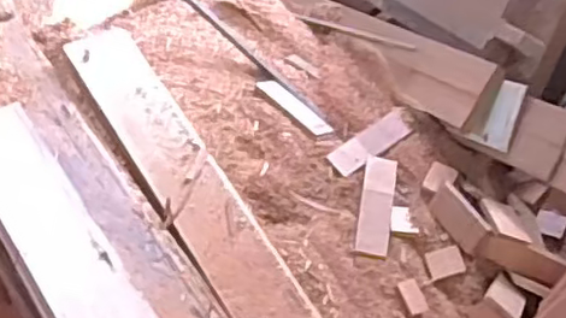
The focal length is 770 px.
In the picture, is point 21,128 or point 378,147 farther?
point 378,147

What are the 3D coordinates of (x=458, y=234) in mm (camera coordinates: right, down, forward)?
(246, 106, 1086)

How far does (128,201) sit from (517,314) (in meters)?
0.521

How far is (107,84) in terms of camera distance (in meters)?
1.088

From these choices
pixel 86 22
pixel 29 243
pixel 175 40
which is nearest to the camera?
pixel 29 243

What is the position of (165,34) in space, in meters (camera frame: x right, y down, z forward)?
(-0.223, -0.236, 1.461)

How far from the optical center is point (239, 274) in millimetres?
963

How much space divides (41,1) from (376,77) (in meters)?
1.156

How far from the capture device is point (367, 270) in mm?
1060

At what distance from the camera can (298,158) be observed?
3.776 feet

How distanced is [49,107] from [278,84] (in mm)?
376

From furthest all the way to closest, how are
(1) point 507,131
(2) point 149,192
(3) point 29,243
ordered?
(1) point 507,131 > (2) point 149,192 > (3) point 29,243

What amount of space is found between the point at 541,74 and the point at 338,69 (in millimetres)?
325

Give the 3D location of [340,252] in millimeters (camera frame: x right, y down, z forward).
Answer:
(79, 130, 1073)

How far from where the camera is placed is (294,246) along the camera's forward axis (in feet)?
3.470

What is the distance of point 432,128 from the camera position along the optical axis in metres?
1.195

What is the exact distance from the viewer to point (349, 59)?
1.332m

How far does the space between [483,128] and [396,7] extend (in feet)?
1.098

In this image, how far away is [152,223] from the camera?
97.5 cm

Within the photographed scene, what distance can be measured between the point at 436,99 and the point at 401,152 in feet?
0.312

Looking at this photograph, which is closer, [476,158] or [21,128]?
[21,128]

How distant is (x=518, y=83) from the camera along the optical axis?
43.40 inches

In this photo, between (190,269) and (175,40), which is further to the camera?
(175,40)
